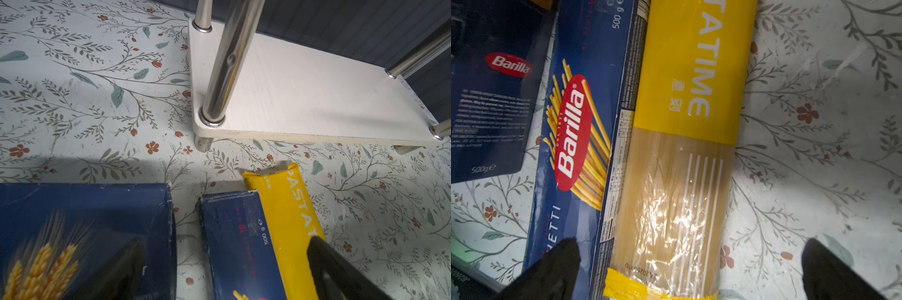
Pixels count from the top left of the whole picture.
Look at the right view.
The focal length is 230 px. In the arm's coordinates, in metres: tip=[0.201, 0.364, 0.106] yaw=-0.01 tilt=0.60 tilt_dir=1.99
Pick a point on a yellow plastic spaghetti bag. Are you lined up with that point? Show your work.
Yellow plastic spaghetti bag: pixel (686, 63)
Where the gripper would land if lowered straight down: (715, 204)
Error right in the image ≈ -0.019 m
Error up in the image ≈ 0.095 m
Image right, in the arm's axes = (cos(yaw), sin(yaw)) = (cos(-0.01), sin(-0.01)) = (1.000, -0.010)
Image up, in the arm's axes = (-sin(yaw), cos(yaw)) = (0.010, 1.000)
Move = error right × image right + error up × image up = -0.019 × (1.000, -0.010) + 0.095 × (0.010, 1.000) = (-0.018, 0.095) m
New position = tip + move = (0.201, 0.364) + (-0.018, 0.095) = (0.183, 0.459) m
Length of the move = √((-0.018)² + 0.095²) = 0.097 m
Lined up (within 0.02 m)? 0.097 ≥ 0.02, so no
